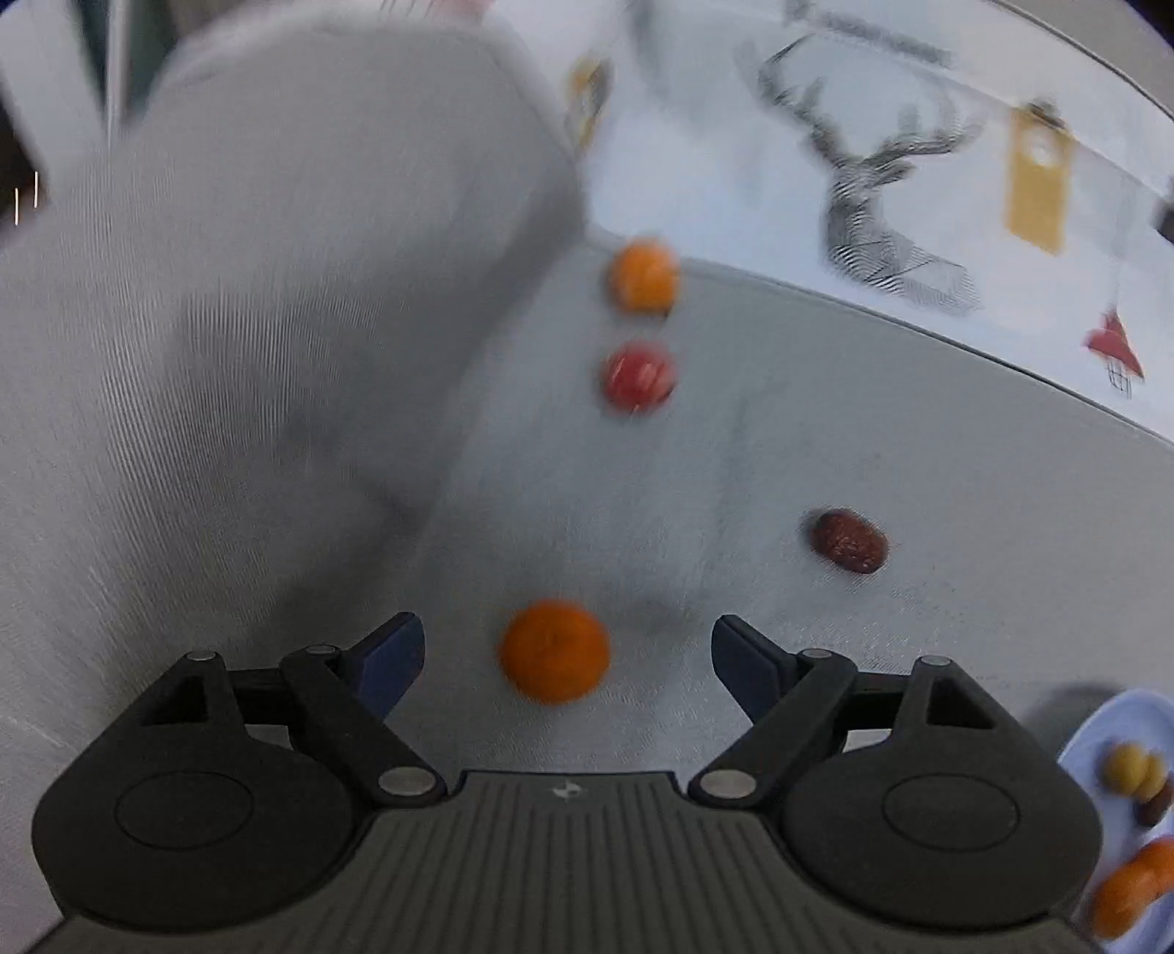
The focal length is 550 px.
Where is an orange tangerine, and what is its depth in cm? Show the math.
Pixel: (555, 650)
Edge pixels: (508, 624), (601, 681)
Span in pixels = √((601 − 508)² + (681 − 624)²) = 109 px
Physical span ≈ 3.9 cm
Depth = focal length × physical span / span in pixels = 550 × 3.9 / 109 = 19.7 cm
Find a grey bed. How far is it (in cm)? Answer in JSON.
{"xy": [918, 470], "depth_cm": 24.2}
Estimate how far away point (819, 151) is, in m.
0.308
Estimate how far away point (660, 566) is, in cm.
22.4
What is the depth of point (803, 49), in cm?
26.7
